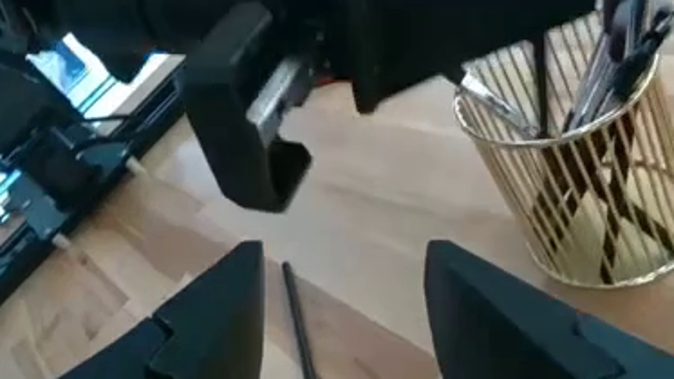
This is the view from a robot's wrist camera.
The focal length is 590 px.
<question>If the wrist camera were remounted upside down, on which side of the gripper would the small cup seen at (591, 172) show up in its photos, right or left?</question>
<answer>left</answer>
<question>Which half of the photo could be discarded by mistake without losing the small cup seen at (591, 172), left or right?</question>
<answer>left</answer>
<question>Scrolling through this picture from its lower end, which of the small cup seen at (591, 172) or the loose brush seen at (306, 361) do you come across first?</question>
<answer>the loose brush</answer>
